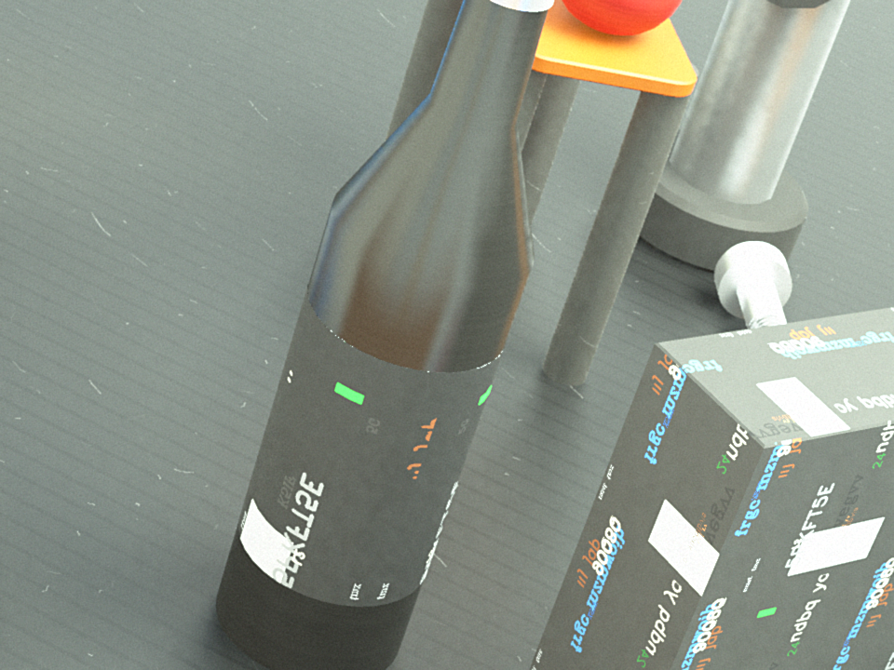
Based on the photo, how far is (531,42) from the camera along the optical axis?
86.2 cm

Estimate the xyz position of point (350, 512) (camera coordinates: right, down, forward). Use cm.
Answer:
(-3.6, 6.5, 93.3)

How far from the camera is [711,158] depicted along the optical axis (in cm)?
133.3

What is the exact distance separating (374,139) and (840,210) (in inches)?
11.03

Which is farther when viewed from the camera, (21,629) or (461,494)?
(461,494)

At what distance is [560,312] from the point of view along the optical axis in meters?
1.27

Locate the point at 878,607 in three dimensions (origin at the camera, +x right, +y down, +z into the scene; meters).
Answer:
(0.162, 0.102, 0.948)

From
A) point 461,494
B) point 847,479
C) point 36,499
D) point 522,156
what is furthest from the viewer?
point 522,156

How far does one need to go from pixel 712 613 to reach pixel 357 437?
0.469 feet

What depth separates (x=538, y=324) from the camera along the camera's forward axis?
1251 mm

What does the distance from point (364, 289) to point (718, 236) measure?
1.552 feet

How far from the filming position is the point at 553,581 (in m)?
1.07

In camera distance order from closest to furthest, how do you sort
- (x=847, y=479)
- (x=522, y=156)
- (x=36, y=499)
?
(x=847, y=479), (x=36, y=499), (x=522, y=156)

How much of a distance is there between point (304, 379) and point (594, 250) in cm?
28.5

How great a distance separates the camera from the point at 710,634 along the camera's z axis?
2.921 ft

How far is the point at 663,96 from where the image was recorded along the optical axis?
44.43 inches

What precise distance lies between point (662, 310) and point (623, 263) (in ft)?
0.41

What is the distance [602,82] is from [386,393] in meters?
0.26

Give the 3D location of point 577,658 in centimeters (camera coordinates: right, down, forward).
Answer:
(4.8, 11.9, 93.0)

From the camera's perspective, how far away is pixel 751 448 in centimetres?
84.4

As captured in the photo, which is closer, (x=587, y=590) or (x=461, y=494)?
(x=587, y=590)

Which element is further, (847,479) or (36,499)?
(36,499)

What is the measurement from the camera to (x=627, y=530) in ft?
2.95
